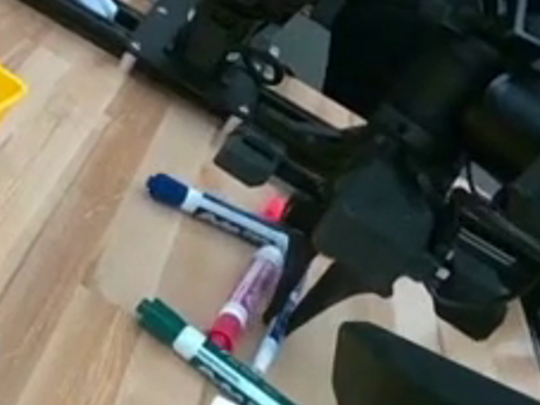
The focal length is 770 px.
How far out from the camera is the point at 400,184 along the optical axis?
1.394 ft

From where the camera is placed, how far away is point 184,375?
425 millimetres

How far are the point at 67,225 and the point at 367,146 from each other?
0.596ft

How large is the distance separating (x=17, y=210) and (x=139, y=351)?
0.114m

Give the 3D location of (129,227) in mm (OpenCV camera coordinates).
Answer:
(-92, 16, 498)

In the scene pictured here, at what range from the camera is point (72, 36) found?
0.659 meters

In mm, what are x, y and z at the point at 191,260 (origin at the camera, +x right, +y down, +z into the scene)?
(-53, 38, 511)

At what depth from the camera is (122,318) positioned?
1.415 feet

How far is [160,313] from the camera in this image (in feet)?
1.410

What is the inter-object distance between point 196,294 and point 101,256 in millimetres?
66

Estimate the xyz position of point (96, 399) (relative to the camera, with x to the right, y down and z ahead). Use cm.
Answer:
(-8.6, 9.8, 37.4)

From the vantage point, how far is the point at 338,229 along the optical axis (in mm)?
406

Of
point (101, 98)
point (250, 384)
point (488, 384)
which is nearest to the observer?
point (488, 384)

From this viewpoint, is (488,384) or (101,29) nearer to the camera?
(488,384)

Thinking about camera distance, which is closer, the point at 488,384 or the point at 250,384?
the point at 488,384

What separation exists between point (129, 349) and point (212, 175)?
0.224 metres

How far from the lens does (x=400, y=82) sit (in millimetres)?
447

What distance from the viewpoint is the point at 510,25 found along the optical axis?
394 millimetres

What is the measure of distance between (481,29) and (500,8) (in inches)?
0.52

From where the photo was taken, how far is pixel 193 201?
0.539 metres

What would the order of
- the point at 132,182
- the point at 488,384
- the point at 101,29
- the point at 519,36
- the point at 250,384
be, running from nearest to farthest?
the point at 488,384 → the point at 519,36 → the point at 250,384 → the point at 132,182 → the point at 101,29

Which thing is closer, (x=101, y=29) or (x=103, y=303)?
(x=103, y=303)

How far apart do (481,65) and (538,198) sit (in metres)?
0.081
